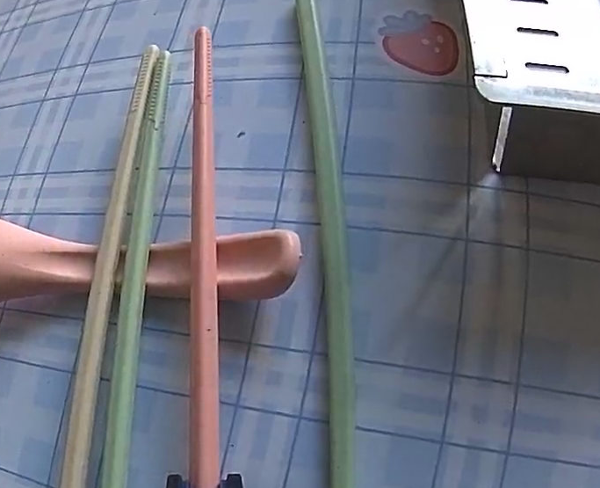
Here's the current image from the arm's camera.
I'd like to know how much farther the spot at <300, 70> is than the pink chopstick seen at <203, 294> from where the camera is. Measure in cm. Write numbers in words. Four centimetres.
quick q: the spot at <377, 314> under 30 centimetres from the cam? Yes.
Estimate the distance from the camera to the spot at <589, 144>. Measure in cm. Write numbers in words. Twelve centimetres.
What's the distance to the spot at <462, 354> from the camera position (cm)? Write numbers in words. Thirteen centimetres.
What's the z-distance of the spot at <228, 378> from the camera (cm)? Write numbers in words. Fourteen centimetres.
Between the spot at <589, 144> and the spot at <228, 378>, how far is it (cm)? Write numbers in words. Eleven centimetres.
